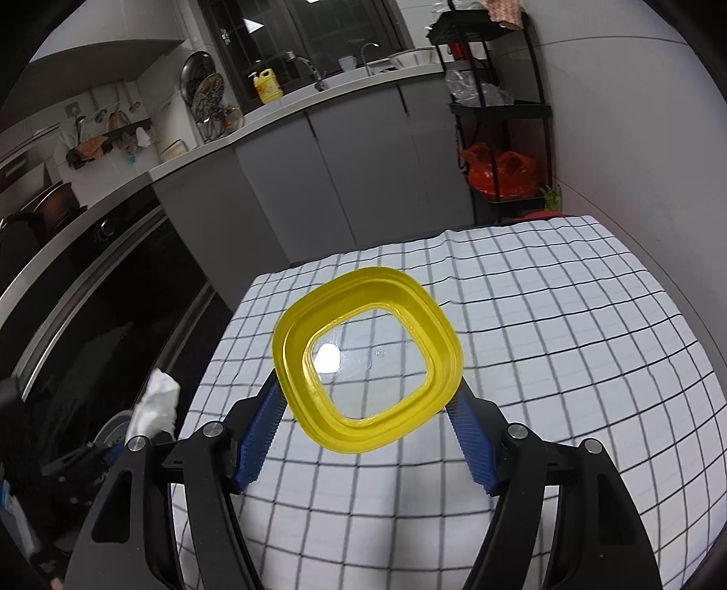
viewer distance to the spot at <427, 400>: 10.0cm.
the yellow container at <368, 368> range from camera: 30.5cm.
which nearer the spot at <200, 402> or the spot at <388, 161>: The spot at <200, 402>.
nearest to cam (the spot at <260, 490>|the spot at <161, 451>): The spot at <161, 451>.
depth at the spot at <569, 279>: 29.7cm.
